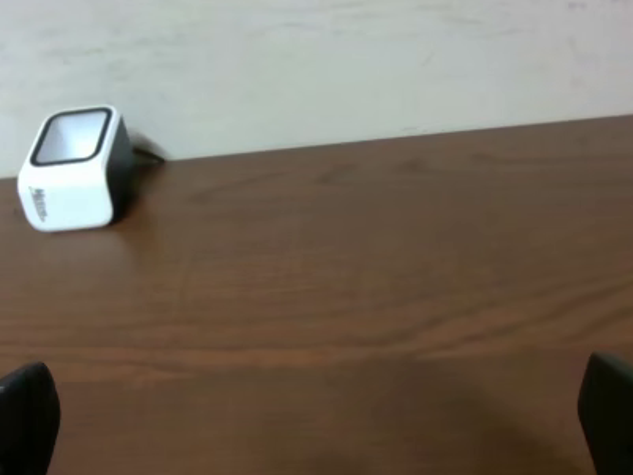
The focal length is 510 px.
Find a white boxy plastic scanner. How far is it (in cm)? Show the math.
Position in the image: (74, 177)
Opposite edges: (19, 175), (134, 162)
Size in the image = sqrt((134 - 19)^2 + (175 - 162)^2) = 116 px
Physical size: about 11.1 cm
Depth = focal length * physical size / size in the image = 510 * 11.1 / 116 = 48.8 cm
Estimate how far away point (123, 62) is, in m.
0.554
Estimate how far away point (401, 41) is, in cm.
54.1
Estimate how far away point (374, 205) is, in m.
0.469
